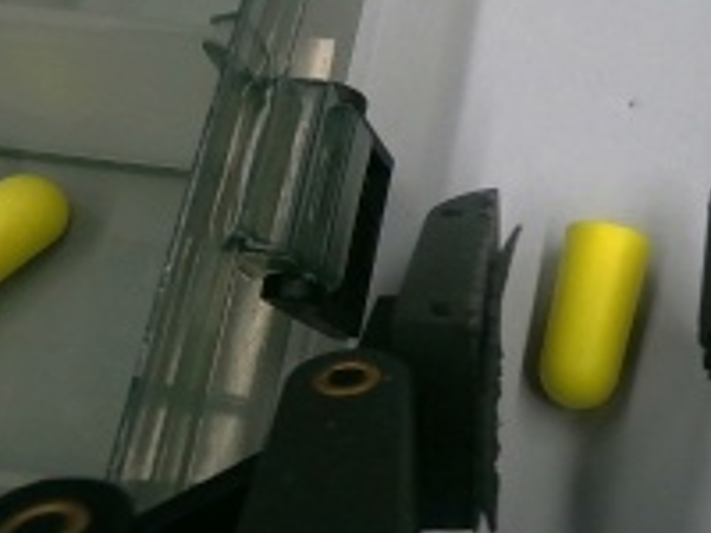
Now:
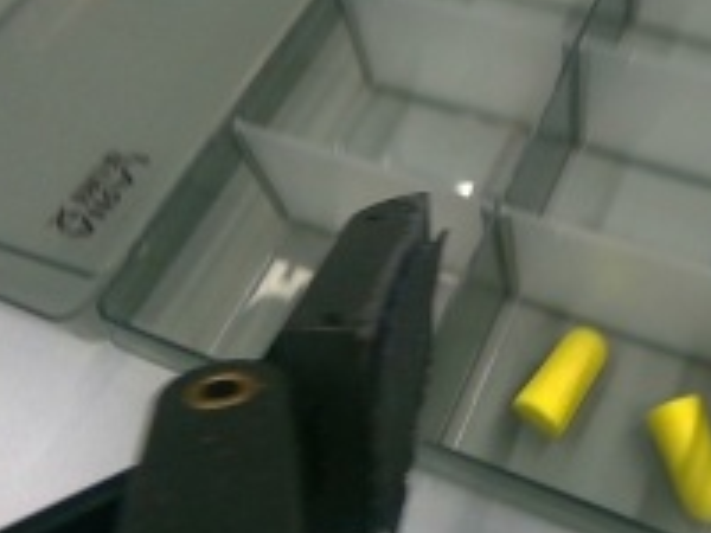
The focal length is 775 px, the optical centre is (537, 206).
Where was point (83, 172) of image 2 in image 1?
out of view
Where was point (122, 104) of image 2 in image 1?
out of view
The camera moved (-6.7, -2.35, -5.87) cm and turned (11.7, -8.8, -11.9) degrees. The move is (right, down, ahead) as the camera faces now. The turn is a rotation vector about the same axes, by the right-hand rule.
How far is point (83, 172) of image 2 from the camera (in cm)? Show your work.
Match in image 1: out of view, so can't triangulate
Depth by eye ≈ 21.5 cm
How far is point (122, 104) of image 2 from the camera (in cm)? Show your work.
Match in image 1: out of view, so can't triangulate
Depth by eye ≈ 22.7 cm
